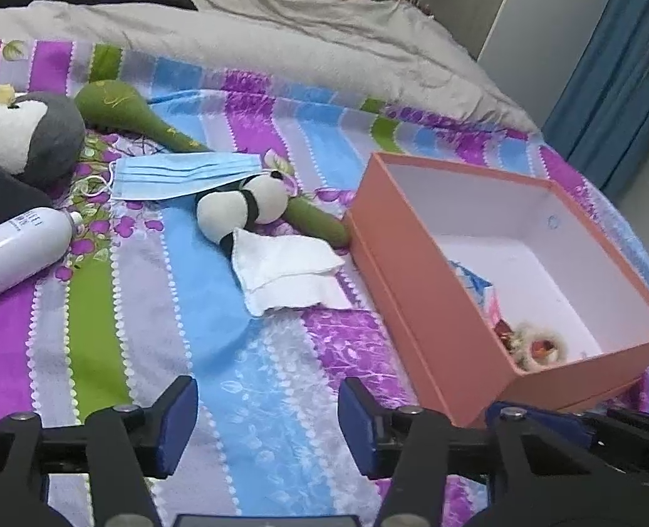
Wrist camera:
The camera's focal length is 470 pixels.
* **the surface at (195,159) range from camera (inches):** 22.1
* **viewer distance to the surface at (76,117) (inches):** 18.8
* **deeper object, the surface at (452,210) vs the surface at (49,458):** surface at (452,210)
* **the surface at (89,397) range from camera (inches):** 13.1
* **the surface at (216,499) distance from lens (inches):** 12.2
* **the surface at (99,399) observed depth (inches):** 13.2
